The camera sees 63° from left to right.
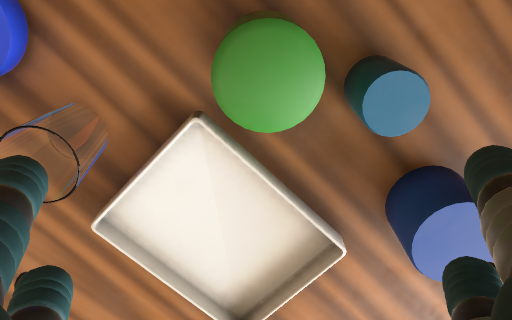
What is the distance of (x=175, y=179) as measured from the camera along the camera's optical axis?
447 mm

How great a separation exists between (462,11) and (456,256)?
0.747ft

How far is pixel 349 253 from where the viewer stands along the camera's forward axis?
488 millimetres

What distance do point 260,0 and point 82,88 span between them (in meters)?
0.192

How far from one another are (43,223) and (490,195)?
0.478 meters

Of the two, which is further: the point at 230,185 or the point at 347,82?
the point at 230,185

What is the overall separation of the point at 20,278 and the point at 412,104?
31.1cm

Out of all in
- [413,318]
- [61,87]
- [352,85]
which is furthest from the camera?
[413,318]

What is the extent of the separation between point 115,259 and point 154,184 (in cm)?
11.3

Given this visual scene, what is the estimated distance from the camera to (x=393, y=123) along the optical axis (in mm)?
357

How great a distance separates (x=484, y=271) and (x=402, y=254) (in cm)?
38.7

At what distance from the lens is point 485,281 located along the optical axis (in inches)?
4.70

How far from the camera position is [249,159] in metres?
0.420

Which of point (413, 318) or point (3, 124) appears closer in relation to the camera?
point (3, 124)

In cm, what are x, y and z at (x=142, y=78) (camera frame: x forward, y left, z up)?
(41.0, 11.0, 7.9)

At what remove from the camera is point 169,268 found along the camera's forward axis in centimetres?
48.5

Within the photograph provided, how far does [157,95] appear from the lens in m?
0.416

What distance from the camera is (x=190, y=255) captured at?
0.483m

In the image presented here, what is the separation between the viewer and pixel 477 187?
0.345ft

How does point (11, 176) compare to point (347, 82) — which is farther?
point (347, 82)

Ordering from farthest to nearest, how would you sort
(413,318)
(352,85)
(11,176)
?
(413,318) → (352,85) → (11,176)

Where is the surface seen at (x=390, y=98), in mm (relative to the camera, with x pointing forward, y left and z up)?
(348, -111, 51)

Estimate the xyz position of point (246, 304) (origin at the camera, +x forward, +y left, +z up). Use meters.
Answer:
(0.510, 0.012, -0.175)
